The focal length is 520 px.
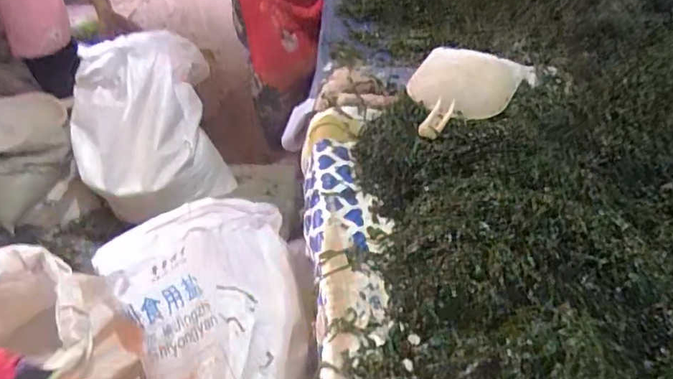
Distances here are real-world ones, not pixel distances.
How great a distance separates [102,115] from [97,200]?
0.33 m

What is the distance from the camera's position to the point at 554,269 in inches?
26.57

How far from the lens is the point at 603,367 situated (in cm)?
55.6

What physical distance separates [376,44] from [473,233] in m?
0.64

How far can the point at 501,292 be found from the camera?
644 mm

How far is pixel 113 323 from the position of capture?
1010mm

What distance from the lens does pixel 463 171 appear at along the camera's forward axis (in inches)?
31.88

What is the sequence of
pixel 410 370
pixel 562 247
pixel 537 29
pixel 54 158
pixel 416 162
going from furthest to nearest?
pixel 54 158 → pixel 537 29 → pixel 416 162 → pixel 562 247 → pixel 410 370

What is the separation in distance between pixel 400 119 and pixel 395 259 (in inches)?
10.48

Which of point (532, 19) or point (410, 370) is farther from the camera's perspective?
point (532, 19)

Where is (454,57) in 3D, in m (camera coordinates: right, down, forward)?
(0.225, -0.251, 0.982)

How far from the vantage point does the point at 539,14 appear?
1.12m

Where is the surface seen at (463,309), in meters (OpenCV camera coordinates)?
(0.156, 0.147, 0.636)

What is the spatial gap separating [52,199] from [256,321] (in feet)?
2.79

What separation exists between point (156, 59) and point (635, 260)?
3.849ft

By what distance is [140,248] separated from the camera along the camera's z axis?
993 millimetres

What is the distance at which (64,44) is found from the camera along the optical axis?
165.3 cm

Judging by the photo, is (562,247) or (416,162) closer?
(562,247)

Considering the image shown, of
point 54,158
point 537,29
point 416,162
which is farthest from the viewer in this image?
point 54,158

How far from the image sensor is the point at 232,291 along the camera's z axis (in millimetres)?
1121

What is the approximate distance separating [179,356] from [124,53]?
0.79 meters

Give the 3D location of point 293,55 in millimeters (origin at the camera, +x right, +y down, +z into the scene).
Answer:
(-143, -441, 1701)

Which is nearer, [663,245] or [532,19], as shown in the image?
[663,245]
